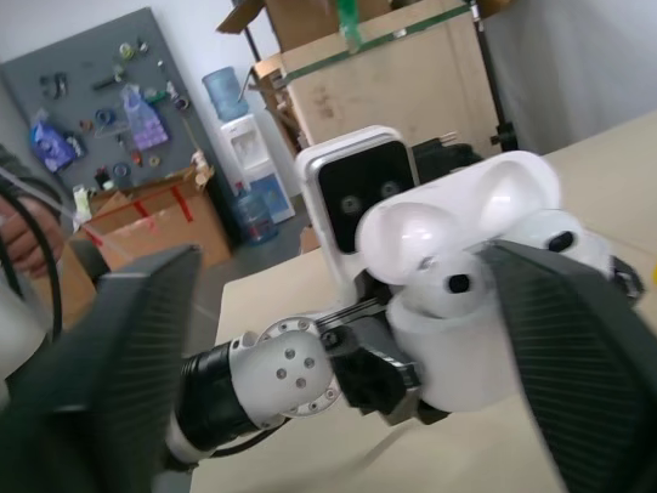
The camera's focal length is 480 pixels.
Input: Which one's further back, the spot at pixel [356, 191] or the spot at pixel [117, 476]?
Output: The spot at pixel [356, 191] is further.
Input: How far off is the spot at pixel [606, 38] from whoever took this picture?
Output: About 0.861 meters from the camera.
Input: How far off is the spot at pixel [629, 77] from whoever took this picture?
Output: Depth: 0.858 meters.
